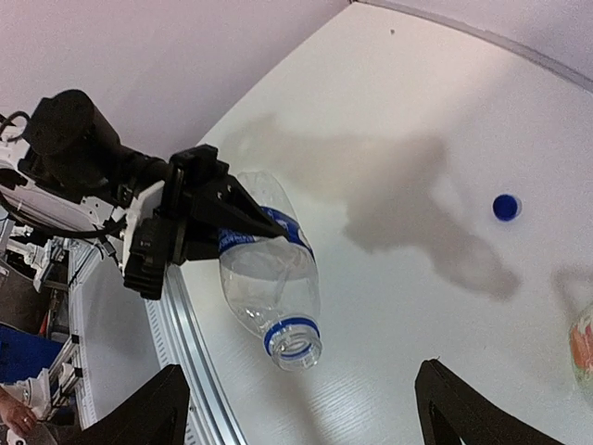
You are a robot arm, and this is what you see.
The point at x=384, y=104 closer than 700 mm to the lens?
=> yes
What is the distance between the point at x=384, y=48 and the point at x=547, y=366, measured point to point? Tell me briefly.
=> About 579 mm, straight-line.
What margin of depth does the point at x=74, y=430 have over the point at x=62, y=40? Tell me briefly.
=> By about 196 mm.
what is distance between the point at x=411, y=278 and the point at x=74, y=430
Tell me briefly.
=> Roughly 1062 mm in a straight line.
